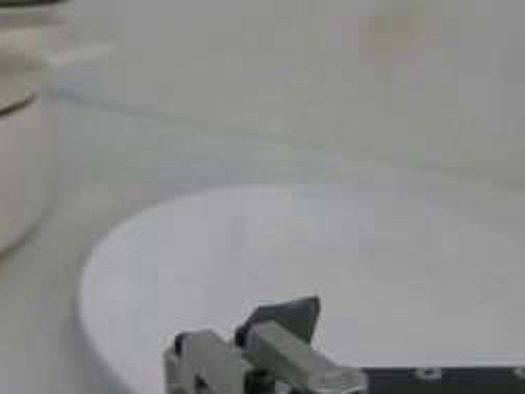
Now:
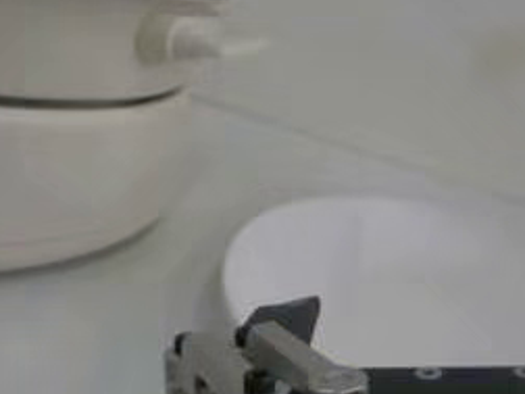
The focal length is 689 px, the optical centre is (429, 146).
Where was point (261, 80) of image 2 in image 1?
[154, 77]
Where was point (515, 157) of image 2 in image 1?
[418, 125]
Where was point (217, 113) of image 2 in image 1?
[112, 116]
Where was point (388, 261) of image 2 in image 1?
[279, 244]
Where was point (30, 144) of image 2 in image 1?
out of view
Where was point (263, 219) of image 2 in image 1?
[142, 220]
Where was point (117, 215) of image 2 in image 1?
out of view
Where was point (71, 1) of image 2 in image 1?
out of view
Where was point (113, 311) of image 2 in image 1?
out of view
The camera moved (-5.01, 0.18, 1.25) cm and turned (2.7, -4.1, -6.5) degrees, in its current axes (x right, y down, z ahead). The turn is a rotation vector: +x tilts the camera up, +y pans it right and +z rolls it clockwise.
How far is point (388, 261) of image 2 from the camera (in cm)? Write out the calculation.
Match in image 1: (279, 244)
Lens distortion: small
Without the rotation = (279, 244) rotated by (-2.7, 4.1, 6.5) degrees = (317, 261)
Disparity in x = 317 - 388 = -71 px
Pixels from centre = 317 - 429 = -112 px
Depth = (focal length · move right - pixels from centre · move ahead) / disparity = (689 · (-5.01) - (-112) · 1.25) / (-71) = (-3451.89 - (-140)) / (-71) = -3311.89 / (-71) = 46.6 cm
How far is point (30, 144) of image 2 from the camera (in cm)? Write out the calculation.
Match in image 1: out of view, so can't triangulate
Depth ≈ 29.8 cm
